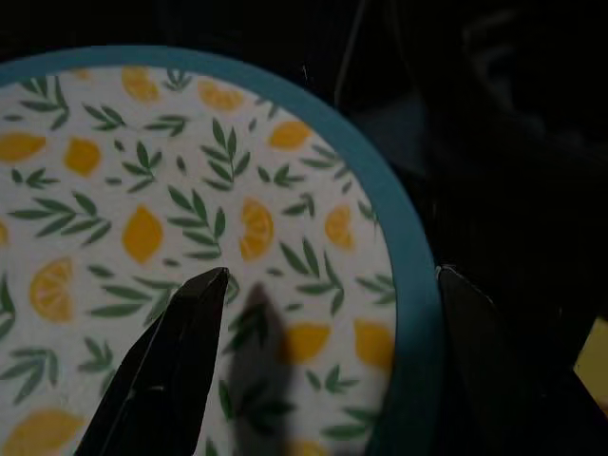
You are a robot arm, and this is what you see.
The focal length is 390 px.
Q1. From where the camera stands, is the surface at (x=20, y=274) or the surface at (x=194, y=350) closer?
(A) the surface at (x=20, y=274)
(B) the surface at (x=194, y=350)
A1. B

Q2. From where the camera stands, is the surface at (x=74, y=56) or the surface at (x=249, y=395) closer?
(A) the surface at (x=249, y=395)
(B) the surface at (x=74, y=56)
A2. A

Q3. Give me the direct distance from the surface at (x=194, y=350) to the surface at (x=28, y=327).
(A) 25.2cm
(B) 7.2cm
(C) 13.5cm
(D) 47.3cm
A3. B

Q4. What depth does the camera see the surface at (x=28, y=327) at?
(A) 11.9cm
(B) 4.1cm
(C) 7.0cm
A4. A

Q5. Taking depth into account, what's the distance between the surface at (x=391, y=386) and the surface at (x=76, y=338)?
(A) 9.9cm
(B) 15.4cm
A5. A

